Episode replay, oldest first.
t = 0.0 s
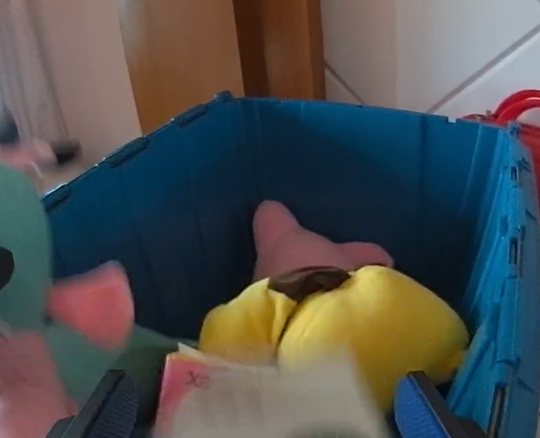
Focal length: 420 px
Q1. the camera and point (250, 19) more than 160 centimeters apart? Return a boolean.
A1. False

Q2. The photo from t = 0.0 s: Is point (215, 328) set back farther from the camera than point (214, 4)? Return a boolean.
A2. False

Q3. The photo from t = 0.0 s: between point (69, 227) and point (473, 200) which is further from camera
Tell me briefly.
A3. Point (473, 200) is farther.

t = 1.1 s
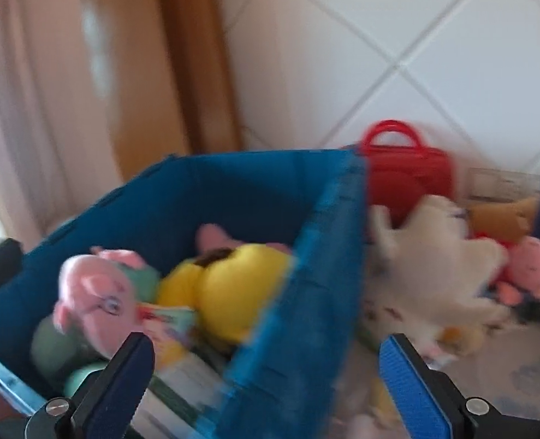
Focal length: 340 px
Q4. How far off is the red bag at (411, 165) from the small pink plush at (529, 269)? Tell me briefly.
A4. Approximately 34 centimeters.

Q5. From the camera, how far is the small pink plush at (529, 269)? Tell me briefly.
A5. Somewhere near 47 centimeters.

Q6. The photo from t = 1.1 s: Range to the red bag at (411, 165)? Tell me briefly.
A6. Its depth is about 69 centimeters.

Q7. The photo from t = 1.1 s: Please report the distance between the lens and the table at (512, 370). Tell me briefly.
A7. Maybe 42 centimeters.

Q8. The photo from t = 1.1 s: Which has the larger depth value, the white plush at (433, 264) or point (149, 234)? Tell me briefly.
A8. Point (149, 234) is further.

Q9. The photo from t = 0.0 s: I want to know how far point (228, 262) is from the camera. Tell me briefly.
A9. About 61 centimeters from the camera.

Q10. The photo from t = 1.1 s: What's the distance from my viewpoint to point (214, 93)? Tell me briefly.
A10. That's 82 centimeters.

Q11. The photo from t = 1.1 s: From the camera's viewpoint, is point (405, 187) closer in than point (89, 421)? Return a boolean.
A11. False

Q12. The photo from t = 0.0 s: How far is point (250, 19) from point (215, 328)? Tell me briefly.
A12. I'd say 61 centimeters.

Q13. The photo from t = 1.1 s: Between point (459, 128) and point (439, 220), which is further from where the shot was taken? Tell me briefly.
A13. The farther one is point (459, 128).

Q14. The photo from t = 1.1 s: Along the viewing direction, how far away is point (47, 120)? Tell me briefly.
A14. Looks like 124 centimeters.

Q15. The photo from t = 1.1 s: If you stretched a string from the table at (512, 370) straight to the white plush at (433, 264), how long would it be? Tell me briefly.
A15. I'd say 26 centimeters.

